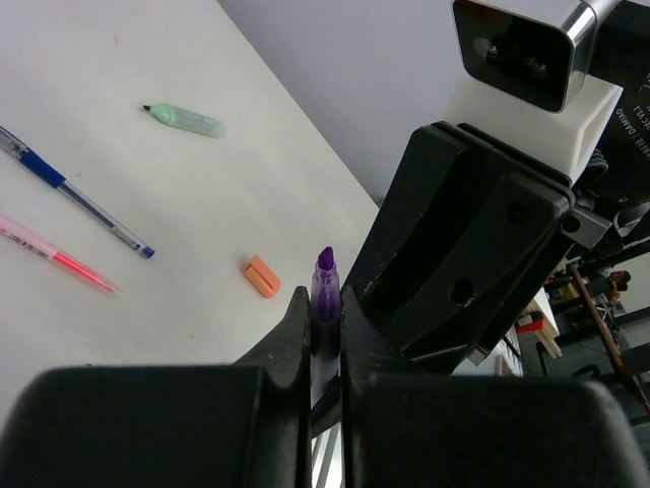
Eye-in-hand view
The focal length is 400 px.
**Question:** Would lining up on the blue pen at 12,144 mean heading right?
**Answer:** No

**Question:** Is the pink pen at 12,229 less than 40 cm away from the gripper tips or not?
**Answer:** Yes

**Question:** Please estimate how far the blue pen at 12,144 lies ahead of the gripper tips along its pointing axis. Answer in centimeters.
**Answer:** Roughly 15.5 cm

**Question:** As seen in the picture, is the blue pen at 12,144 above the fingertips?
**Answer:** Yes

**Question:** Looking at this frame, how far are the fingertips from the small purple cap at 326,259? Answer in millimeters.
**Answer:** Roughly 38 mm

